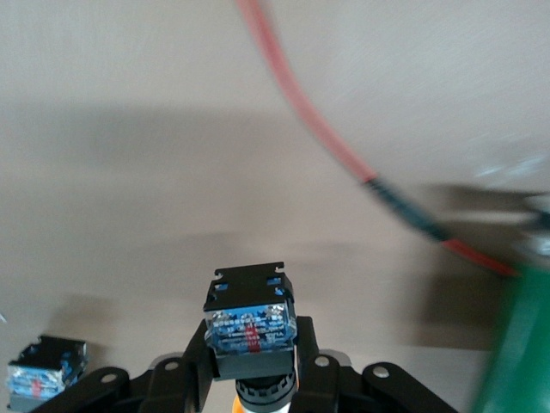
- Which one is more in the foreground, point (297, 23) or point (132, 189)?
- Point (297, 23) is closer.
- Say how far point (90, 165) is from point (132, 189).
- It's about 2.7cm.
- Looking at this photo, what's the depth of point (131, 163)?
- It's 19.3cm away.
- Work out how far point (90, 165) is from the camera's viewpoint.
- Close to 19.4cm.
